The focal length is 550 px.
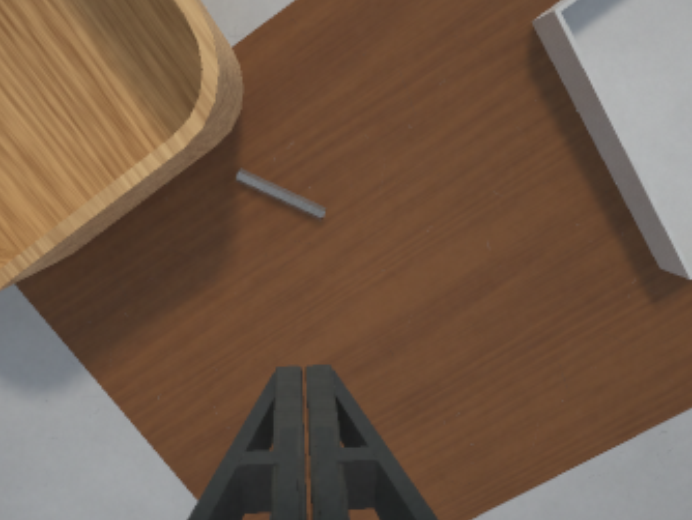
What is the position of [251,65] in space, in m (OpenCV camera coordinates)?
(-0.045, -0.089, 0.262)

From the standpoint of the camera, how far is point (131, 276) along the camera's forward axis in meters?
0.277

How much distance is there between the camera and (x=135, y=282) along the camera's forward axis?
27.8 cm

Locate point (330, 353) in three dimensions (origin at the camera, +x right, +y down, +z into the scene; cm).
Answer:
(-1.0, 5.2, 29.5)

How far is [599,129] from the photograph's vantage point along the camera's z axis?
0.269 metres

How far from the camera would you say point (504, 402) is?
30.9cm

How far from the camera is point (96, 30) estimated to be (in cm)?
25.0

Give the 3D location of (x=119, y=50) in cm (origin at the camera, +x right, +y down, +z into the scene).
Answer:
(-10.5, -9.4, 25.2)

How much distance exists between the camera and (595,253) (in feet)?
0.966

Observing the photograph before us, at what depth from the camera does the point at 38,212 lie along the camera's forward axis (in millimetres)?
264

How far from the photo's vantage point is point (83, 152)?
0.853ft

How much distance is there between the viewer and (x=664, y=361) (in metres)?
0.311
